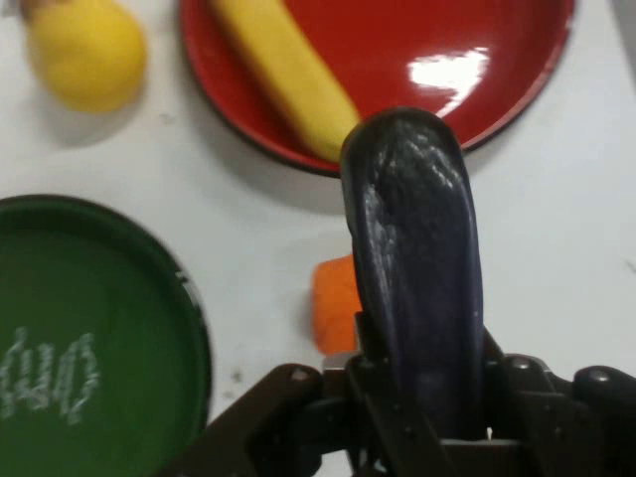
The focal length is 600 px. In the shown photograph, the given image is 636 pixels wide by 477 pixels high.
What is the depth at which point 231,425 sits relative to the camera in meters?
0.112

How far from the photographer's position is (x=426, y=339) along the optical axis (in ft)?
0.473

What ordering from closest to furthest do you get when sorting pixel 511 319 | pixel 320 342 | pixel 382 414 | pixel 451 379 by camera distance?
pixel 382 414
pixel 451 379
pixel 320 342
pixel 511 319

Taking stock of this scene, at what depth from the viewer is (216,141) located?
0.398m

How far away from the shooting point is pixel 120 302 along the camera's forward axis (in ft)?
1.223

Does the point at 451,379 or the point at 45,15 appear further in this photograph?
the point at 45,15

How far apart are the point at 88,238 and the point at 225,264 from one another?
3.33 inches

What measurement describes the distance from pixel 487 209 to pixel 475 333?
9.57 inches

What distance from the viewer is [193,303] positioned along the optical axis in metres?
0.347

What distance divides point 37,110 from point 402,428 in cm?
38.9

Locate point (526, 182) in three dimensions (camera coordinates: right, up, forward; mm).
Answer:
(130, 35, 378)

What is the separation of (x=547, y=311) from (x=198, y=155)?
24.0 cm

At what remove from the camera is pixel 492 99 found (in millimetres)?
373

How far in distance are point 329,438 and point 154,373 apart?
0.255 m

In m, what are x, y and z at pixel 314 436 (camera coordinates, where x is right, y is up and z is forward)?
(-0.001, -0.043, 0.129)

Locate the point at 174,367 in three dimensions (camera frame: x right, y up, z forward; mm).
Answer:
(-86, -78, 362)

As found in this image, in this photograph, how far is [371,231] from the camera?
14.6 centimetres

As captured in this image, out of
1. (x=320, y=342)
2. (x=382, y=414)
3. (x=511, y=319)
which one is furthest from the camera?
(x=511, y=319)

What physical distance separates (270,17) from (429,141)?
25.4cm

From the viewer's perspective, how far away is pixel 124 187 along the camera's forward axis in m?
0.396

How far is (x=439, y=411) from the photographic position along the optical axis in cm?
14.3

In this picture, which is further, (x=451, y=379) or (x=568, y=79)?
(x=568, y=79)

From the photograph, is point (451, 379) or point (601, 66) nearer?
point (451, 379)
